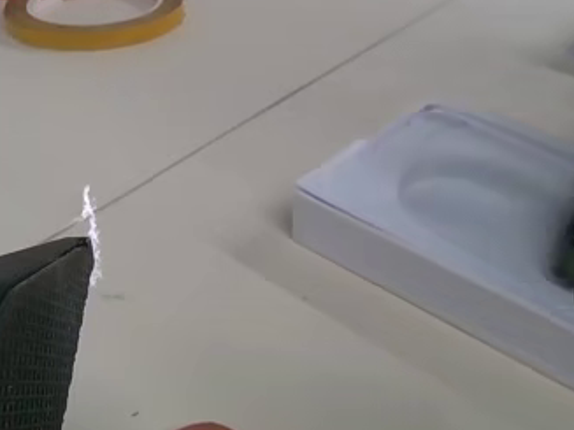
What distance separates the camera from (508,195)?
25.6cm

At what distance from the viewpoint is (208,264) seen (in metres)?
0.24

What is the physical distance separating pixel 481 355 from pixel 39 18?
347 millimetres

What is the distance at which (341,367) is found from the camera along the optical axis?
0.20m

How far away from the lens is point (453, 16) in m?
0.44

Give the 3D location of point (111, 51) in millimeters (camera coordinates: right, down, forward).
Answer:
(-100, -93, 388)

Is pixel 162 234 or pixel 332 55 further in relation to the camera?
pixel 332 55

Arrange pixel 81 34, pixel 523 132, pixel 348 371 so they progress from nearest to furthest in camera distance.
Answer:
pixel 348 371
pixel 523 132
pixel 81 34

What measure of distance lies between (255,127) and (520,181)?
12.0cm

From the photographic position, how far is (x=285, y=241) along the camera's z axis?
0.25 metres

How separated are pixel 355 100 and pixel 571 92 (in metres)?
0.11

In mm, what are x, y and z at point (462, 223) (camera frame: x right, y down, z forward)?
(60, 3, 240)

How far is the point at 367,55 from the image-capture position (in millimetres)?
385

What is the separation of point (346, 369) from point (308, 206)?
6.3cm

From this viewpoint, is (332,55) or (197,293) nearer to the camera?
(197,293)

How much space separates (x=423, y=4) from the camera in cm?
45.6

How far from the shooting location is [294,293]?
22.9 cm

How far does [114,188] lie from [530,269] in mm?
158

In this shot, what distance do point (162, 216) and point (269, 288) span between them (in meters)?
0.06

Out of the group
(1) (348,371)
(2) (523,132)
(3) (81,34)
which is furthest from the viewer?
(3) (81,34)

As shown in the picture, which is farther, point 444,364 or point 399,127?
point 399,127

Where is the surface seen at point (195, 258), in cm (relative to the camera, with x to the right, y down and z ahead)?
(-3.2, 1.5, 24.3)

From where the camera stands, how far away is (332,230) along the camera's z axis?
0.24 m
